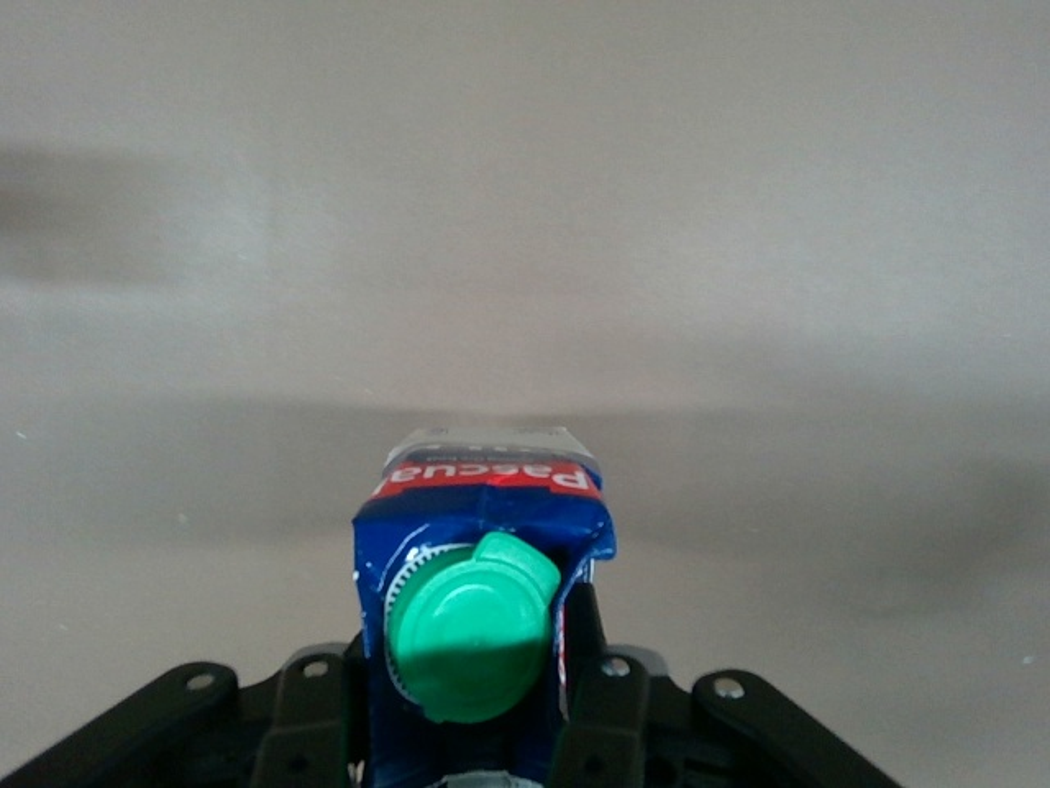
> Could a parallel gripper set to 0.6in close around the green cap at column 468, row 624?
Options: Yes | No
No
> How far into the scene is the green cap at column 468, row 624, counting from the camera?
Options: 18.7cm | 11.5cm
11.5cm
